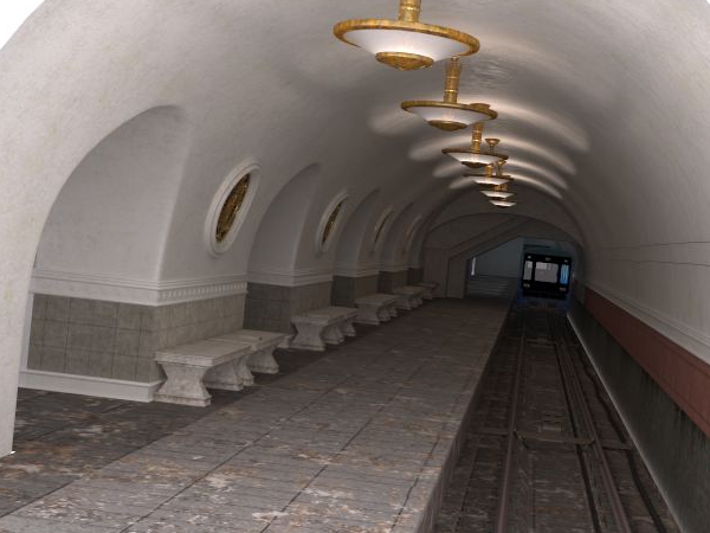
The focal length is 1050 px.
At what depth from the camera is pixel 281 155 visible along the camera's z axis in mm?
13216

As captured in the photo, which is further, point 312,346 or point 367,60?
point 312,346

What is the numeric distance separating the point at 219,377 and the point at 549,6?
592cm

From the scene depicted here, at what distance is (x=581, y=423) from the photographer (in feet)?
59.4

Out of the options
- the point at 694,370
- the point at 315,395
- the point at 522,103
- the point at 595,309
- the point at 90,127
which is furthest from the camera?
the point at 595,309

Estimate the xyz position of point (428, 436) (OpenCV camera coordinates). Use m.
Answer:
(0.73, 1.67, 10.29)

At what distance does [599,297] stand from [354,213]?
8.43 m

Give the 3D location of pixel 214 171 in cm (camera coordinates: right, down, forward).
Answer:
(-149, -102, 1133)

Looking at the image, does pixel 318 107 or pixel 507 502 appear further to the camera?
pixel 318 107

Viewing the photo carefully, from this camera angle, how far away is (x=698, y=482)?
1074 cm

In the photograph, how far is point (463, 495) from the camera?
12270mm

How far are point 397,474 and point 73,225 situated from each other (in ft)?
14.8

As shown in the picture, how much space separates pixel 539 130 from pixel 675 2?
10.9 m

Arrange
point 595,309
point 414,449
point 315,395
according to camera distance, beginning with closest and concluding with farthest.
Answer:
point 414,449, point 315,395, point 595,309

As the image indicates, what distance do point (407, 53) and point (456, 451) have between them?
17.2 ft

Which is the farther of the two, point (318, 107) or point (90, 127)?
point (318, 107)

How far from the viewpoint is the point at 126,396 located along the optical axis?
1087 centimetres

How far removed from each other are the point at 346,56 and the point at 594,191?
1001cm

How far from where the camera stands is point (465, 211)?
34.7 meters

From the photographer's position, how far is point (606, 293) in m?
24.8

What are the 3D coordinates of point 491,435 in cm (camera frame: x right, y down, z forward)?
(214, 265, 1637)

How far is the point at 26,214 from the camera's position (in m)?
7.80

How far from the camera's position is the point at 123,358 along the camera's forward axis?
10.9m
